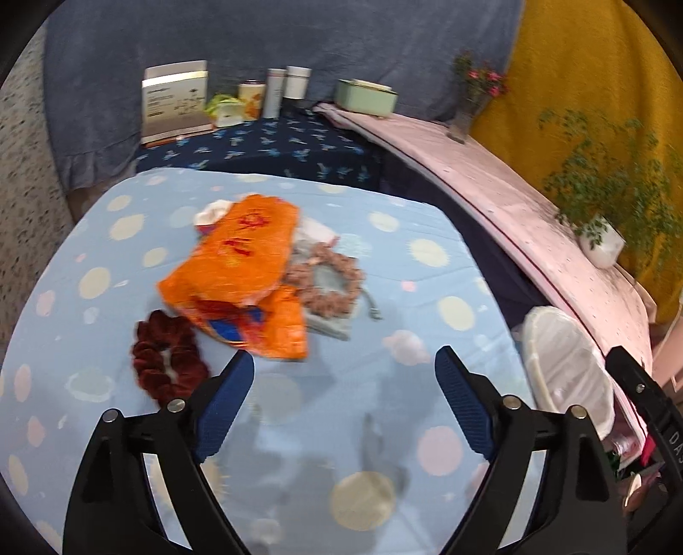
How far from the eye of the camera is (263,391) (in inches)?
7.71

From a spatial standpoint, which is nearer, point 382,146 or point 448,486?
point 448,486

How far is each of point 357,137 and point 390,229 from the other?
53.0 cm

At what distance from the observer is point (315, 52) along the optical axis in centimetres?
66.9

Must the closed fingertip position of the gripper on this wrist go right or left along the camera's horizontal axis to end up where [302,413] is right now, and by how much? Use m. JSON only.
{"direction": "left", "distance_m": 0.032}

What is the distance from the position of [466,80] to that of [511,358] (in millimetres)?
1117

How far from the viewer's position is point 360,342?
0.818ft

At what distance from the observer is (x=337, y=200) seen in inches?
16.21

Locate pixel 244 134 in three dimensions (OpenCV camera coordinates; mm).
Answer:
(-279, -407, 632)

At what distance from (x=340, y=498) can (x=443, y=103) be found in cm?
140.3

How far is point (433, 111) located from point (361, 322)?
1221 millimetres

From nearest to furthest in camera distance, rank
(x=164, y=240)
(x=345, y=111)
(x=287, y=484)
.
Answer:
(x=287, y=484) < (x=164, y=240) < (x=345, y=111)

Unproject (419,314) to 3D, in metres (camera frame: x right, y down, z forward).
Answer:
(0.088, 0.042, 0.289)

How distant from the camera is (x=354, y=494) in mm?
151

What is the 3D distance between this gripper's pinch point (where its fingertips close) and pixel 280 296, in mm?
113

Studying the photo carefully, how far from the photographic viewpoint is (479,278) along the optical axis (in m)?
0.363

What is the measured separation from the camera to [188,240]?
0.286 metres

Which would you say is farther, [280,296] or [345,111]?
[345,111]

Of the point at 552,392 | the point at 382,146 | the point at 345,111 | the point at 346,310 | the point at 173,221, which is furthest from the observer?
the point at 345,111

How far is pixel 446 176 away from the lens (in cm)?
53.4

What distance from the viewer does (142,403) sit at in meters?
0.154

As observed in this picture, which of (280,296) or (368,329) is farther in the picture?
(368,329)

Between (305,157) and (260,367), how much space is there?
0.568m

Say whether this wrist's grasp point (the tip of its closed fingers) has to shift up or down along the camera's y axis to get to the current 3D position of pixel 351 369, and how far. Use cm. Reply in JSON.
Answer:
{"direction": "down", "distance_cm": 4.9}

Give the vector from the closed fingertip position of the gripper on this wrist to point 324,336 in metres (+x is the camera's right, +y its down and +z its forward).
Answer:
(-0.017, 0.021, 0.115)

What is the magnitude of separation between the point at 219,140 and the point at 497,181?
826 millimetres

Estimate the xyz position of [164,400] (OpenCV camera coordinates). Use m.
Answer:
(-0.133, 0.093, 0.148)
